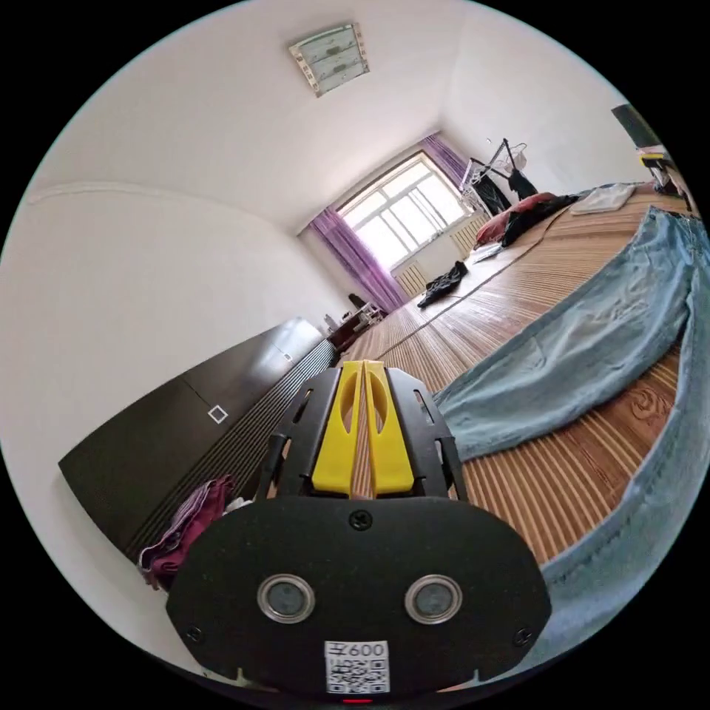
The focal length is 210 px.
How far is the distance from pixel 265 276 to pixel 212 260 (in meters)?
0.830

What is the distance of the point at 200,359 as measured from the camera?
1283 millimetres

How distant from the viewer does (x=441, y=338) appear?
0.886 meters

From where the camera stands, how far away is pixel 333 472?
68 millimetres

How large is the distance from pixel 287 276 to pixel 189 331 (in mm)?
2120

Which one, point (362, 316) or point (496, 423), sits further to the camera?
point (362, 316)

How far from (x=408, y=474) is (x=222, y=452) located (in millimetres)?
1254

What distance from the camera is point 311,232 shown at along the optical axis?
13.974 ft

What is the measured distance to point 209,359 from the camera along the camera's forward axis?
51.21 inches

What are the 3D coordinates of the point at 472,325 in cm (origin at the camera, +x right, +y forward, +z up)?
(45.5, 76.8, 15.3)

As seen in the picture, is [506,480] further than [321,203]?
No

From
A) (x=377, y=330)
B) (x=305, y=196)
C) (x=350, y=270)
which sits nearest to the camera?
(x=377, y=330)

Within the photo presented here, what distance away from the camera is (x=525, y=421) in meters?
0.310

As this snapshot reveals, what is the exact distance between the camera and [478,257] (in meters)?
1.520

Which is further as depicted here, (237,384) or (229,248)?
(229,248)

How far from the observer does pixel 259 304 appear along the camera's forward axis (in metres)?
2.184

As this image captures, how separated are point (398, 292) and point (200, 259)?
3.792 m

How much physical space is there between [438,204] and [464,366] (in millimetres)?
4846

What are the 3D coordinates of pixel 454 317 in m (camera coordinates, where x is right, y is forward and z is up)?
(0.468, 0.957, 0.223)

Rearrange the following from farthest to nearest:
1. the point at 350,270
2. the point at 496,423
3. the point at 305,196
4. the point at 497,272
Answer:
the point at 350,270 > the point at 305,196 > the point at 497,272 > the point at 496,423

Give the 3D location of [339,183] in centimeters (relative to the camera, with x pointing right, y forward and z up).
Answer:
(-39.2, 329.3, 359.8)

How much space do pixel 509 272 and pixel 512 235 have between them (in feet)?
1.945

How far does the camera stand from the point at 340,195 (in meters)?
3.770
